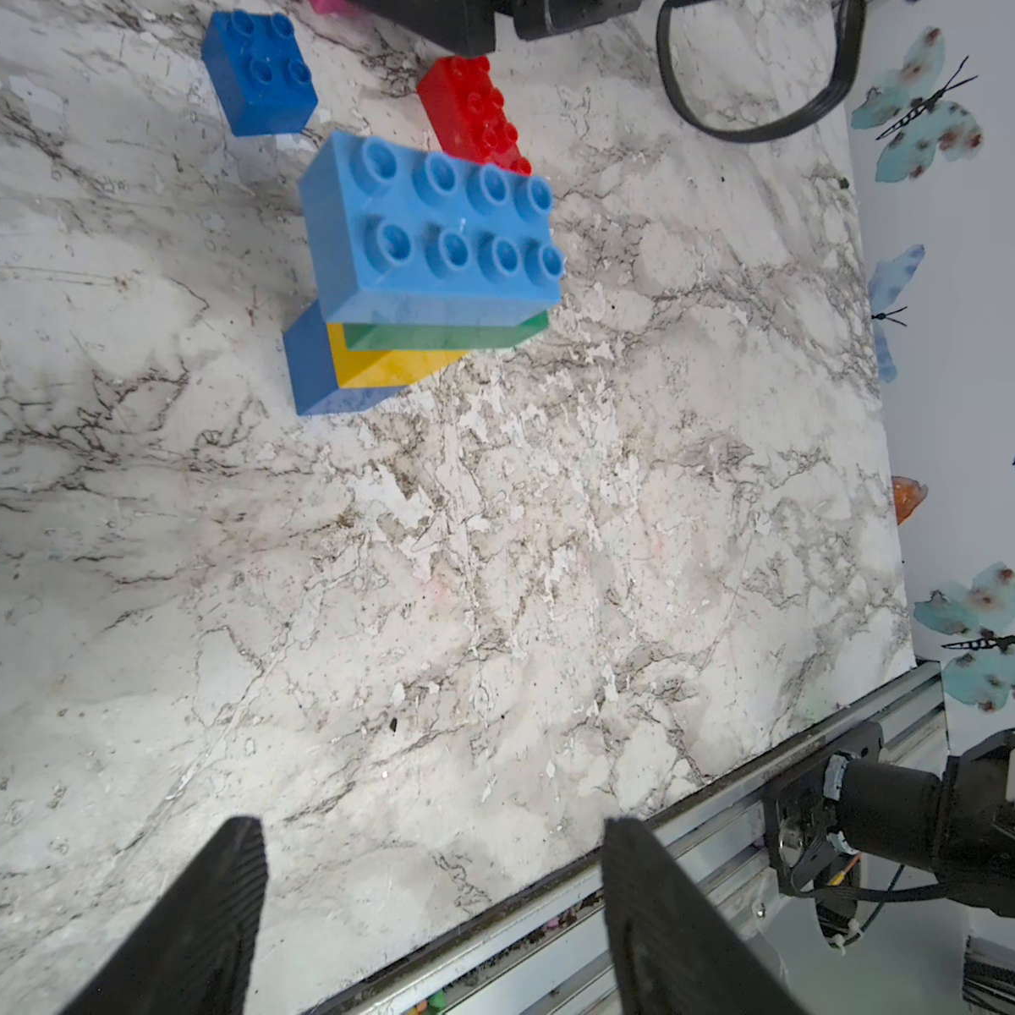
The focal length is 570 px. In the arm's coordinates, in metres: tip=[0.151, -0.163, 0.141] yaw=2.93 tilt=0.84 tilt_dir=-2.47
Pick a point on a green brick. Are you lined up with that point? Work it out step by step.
Green brick: pixel (469, 340)
Going straight down, the gripper lands at: (211, 718)
Offset right in the picture: about 0.045 m
Offset up in the picture: about 0.110 m
Picture right, in the arm's axes = (cos(yaw), sin(yaw)) = (cos(2.93), sin(2.93)) = (-0.978, 0.210)
Picture up, in the arm's axes = (-sin(yaw), cos(yaw)) = (-0.210, -0.978)
Move = offset right * picture right + offset up * picture up = 0.045 * (-0.978, 0.210) + 0.110 * (-0.210, -0.978) = (-0.067, -0.098) m
Target = tip + move = (0.151, -0.163) + (-0.067, -0.098) = (0.084, -0.261) m
Length of the move = sqrt((-0.067)^2 + (-0.098)^2) = 0.119 m
Lined up (within 0.02 m)? 0.119 >= 0.02, so no
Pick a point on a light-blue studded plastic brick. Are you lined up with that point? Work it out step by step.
Light-blue studded plastic brick: pixel (430, 230)
Going straight down, the gripper lands at: (211, 718)
Offset right in the picture: about 0.011 m
Offset up in the picture: about 0.116 m
Picture right, in the arm's axes = (cos(yaw), sin(yaw)) = (cos(2.93), sin(2.93)) = (-0.978, 0.210)
Picture up, in the arm's axes = (-sin(yaw), cos(yaw)) = (-0.210, -0.978)
Move = offset right * picture right + offset up * picture up = 0.011 * (-0.978, 0.210) + 0.116 * (-0.210, -0.978) = (-0.035, -0.111) m
Target = tip + move = (0.151, -0.163) + (-0.035, -0.111) = (0.116, -0.274) m
Length of the move = sqrt((-0.035)^2 + (-0.111)^2) = 0.116 m
Lined up (within 0.02 m)? 0.116 >= 0.02, so no
